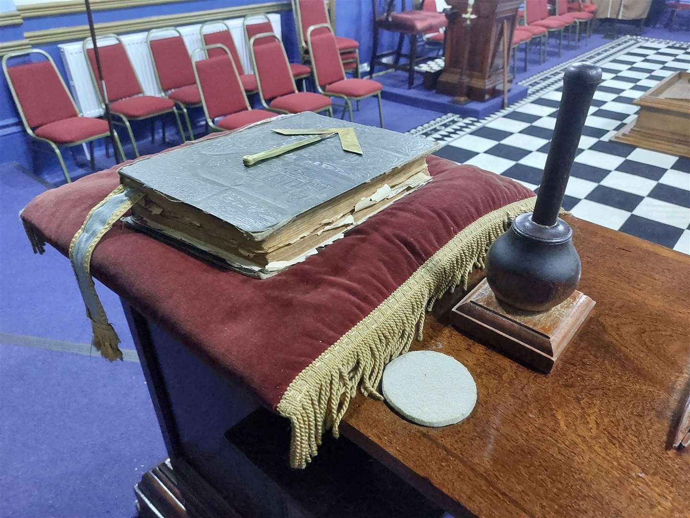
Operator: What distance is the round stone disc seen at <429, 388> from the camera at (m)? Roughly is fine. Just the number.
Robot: 0.68
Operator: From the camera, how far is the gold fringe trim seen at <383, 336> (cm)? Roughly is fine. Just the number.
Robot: 71
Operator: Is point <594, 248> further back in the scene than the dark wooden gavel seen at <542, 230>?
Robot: yes
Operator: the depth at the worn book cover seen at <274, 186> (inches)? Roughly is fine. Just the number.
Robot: 30
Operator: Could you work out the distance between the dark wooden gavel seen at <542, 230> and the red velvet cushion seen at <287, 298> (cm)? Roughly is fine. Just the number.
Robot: 26
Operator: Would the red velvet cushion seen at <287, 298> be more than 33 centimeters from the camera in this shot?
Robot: yes
